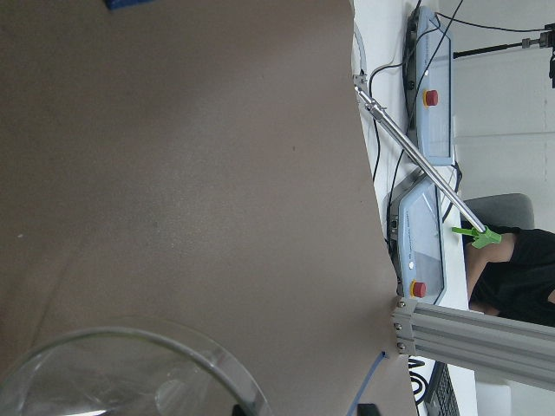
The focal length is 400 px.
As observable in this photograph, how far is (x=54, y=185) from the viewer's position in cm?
17.0

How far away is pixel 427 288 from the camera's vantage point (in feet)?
2.77

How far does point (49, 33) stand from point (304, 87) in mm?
189

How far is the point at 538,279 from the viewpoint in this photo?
1.61 metres

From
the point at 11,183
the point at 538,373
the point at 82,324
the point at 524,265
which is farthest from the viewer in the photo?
the point at 524,265

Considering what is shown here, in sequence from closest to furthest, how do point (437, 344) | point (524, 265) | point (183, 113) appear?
point (183, 113) → point (437, 344) → point (524, 265)

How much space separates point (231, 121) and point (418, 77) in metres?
0.60

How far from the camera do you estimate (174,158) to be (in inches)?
8.64

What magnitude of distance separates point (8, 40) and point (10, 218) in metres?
0.07

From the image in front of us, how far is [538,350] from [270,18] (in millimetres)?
383

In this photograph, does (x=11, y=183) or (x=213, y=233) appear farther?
(x=213, y=233)

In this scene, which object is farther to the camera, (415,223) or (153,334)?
(415,223)

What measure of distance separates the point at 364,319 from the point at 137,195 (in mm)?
298

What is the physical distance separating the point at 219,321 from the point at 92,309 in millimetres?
86

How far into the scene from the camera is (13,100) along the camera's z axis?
0.512 feet

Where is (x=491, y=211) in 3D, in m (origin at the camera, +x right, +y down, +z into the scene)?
(0.914, 0.003, 1.727)

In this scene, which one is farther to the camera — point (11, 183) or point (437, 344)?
point (437, 344)

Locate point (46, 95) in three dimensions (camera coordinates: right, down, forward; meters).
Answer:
(-0.095, -0.047, 0.166)

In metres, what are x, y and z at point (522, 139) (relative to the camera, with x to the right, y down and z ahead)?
(1.390, -0.406, 2.288)

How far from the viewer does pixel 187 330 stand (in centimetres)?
22.9

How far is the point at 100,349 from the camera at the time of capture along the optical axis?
187mm

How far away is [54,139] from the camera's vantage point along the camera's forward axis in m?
0.17

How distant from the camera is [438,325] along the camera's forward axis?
1.434 feet
